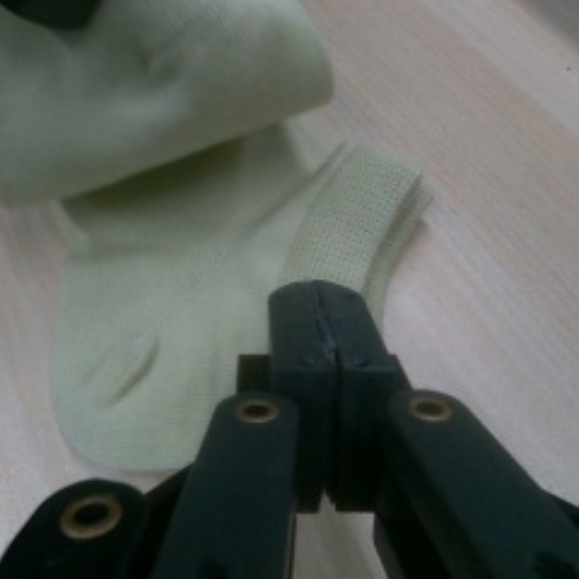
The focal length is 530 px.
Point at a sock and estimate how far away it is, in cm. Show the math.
Position in the image: (264, 213)
Edges: (53, 394), (346, 147)
Size in the image = √((346 - 53)² + (394 - 147)²) = 383 px
Real size ≈ 10.0 cm
Depth = focal length · real size / size in the image = 530 · 10.0 / 383 = 13.8 cm
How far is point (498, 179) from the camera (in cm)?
14.1
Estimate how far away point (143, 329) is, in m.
0.133
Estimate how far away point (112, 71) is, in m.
0.113
